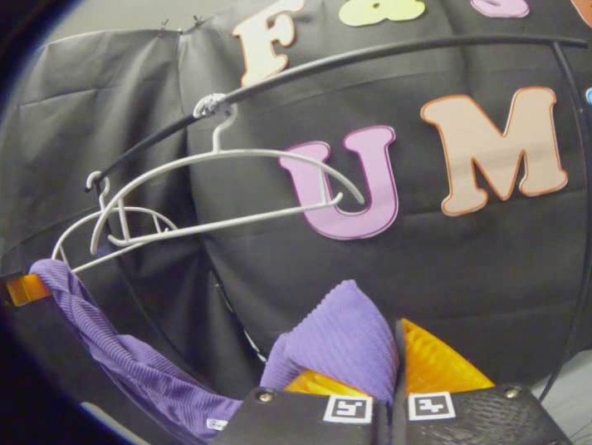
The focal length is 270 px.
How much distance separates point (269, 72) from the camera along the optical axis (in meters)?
0.663

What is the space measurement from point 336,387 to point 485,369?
3.002ft

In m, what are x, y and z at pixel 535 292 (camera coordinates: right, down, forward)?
(0.618, 0.234, 0.473)

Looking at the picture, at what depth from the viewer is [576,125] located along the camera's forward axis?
317 mm

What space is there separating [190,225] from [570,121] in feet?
3.600

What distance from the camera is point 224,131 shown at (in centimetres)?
77.2

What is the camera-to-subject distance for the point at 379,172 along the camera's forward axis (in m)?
0.591

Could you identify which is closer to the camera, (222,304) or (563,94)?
(563,94)

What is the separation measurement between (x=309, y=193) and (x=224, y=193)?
251 millimetres

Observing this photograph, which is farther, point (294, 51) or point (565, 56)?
point (294, 51)

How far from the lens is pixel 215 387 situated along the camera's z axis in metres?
0.820

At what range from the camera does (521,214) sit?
0.455 m

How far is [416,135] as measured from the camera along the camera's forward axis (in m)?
0.523

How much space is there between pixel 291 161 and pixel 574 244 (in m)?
0.807

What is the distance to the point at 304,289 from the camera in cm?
73.8

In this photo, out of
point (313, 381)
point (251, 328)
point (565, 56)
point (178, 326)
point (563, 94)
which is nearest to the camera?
point (313, 381)

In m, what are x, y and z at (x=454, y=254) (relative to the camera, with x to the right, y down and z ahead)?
(0.378, 0.093, 0.557)

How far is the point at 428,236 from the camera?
0.577 meters

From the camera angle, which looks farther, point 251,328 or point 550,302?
point 251,328

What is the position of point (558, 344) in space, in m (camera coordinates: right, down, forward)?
(0.804, 0.504, 0.463)

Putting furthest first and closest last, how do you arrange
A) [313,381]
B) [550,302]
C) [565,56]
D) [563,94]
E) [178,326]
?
[178,326] → [550,302] → [563,94] → [565,56] → [313,381]

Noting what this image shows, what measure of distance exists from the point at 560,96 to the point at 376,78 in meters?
0.470

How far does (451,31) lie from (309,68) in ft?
1.611
